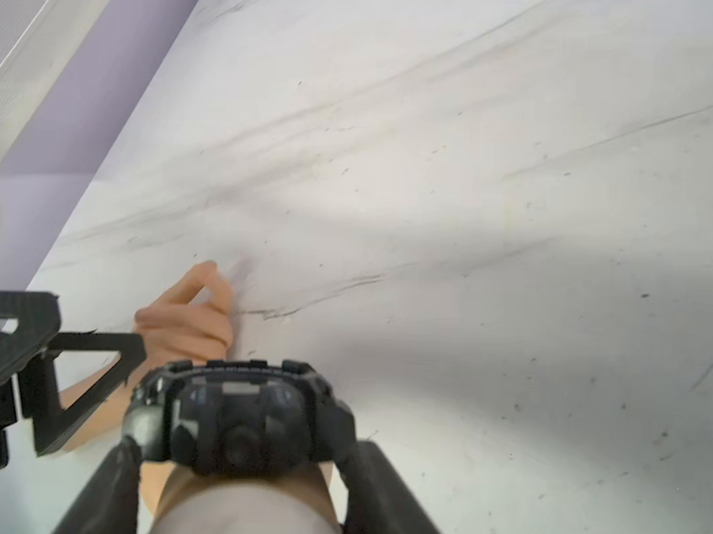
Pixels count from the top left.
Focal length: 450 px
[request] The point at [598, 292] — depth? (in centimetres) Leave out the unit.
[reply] 27.7
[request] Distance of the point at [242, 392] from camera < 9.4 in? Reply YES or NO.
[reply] YES.
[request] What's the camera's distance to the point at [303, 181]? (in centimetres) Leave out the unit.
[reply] 39.0
